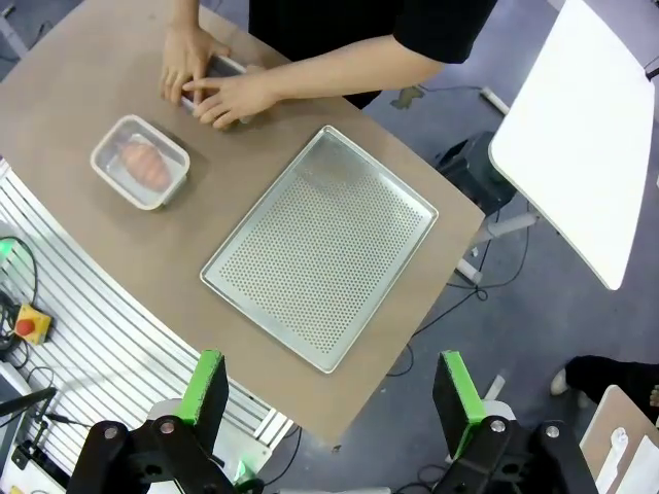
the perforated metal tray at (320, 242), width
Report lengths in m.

Around 0.309 meters.

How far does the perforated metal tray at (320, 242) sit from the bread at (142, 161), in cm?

Around 38.8 centimeters.

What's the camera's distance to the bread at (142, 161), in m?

Around 0.647 meters.

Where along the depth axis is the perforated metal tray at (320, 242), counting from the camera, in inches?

Around 28.2 inches.

